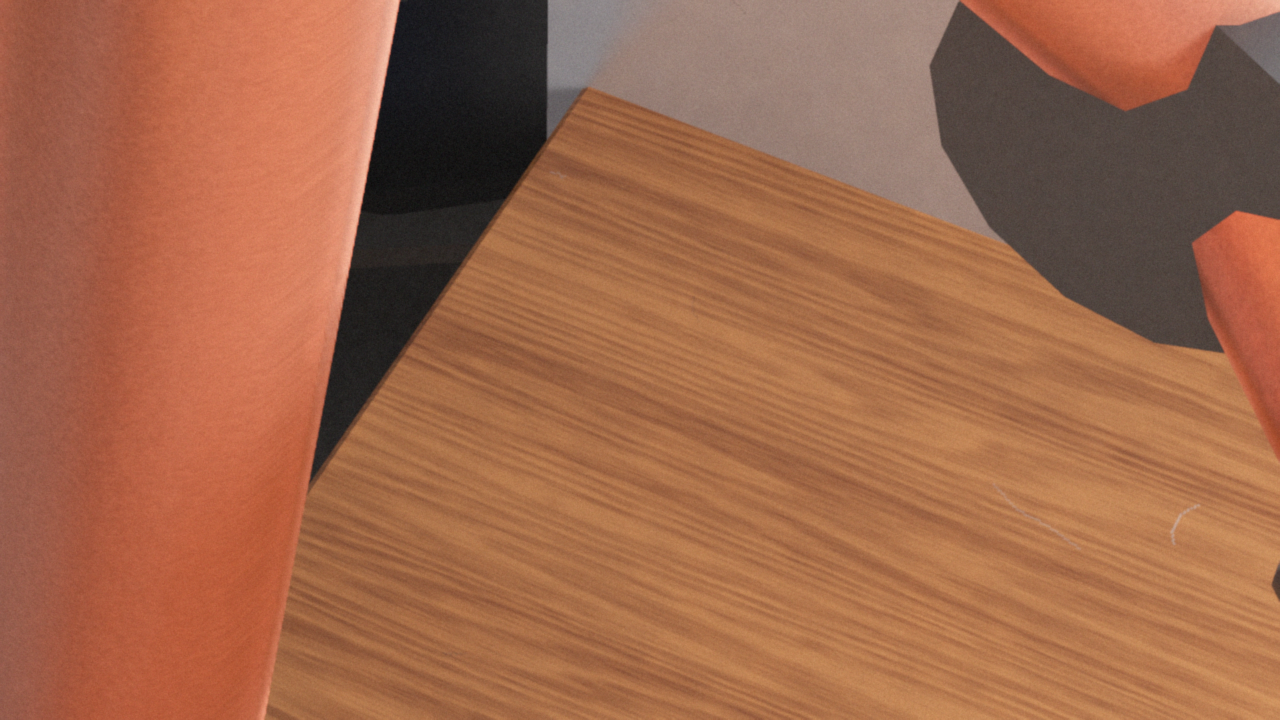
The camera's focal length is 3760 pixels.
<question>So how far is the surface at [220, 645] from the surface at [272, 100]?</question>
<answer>13.8 cm</answer>
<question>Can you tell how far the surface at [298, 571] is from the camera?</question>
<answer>87.2 cm</answer>
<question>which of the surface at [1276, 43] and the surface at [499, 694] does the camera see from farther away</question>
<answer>the surface at [499, 694]</answer>
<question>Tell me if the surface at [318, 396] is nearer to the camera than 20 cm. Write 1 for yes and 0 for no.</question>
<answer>0</answer>
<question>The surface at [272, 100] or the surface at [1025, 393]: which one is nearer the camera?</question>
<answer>the surface at [272, 100]</answer>
